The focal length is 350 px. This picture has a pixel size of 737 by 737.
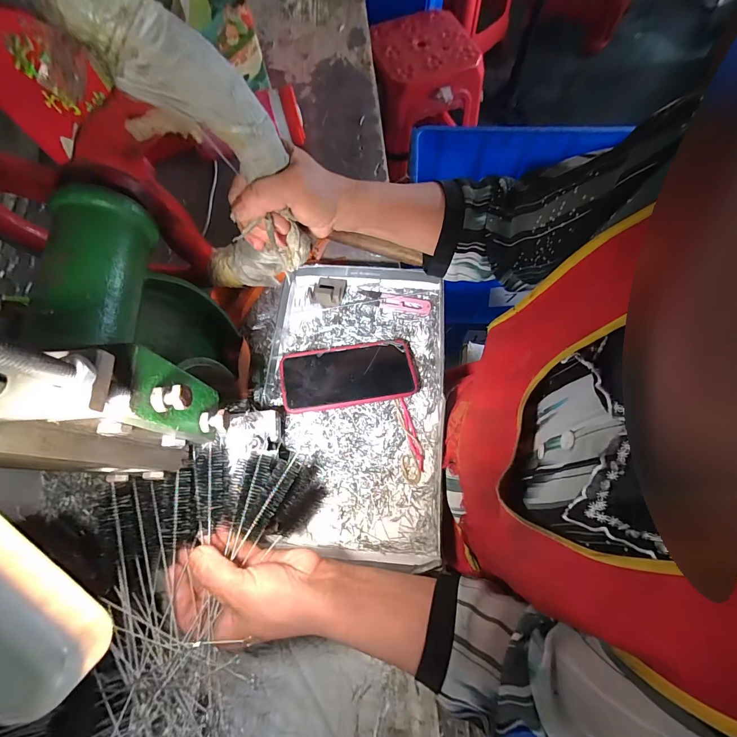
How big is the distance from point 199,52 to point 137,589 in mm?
366

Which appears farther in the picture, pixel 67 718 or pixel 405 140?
pixel 405 140

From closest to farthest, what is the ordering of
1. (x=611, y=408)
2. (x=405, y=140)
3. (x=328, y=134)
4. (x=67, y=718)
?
(x=611, y=408) < (x=67, y=718) < (x=328, y=134) < (x=405, y=140)

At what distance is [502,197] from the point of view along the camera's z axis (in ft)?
1.151

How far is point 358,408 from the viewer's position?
1.412ft

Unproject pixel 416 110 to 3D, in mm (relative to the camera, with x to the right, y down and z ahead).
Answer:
(138, -740, 1009)

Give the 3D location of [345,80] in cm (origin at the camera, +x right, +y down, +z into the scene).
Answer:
(-4.3, -54.2, 66.3)

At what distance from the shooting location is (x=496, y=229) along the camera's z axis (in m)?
0.349

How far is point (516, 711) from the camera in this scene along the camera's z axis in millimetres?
245

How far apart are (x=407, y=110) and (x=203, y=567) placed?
3.870 feet

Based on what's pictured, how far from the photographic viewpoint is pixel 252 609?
0.258 m

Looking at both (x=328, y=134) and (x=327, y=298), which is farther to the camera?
(x=328, y=134)

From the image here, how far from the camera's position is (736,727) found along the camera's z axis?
0.143 m

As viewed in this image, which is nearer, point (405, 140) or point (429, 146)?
point (429, 146)

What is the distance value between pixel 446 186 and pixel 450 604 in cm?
40.1

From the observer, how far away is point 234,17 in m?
0.483

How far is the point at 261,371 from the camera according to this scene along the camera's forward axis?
0.452m

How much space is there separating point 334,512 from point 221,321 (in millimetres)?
250

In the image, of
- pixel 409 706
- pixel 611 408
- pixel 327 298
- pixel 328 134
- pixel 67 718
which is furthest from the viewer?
pixel 328 134

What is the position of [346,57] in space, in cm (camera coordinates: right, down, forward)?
(-4.2, -59.4, 67.1)

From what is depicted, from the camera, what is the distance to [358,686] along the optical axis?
345 millimetres

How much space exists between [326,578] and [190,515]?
12.7cm

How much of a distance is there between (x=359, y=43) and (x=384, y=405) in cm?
71.7
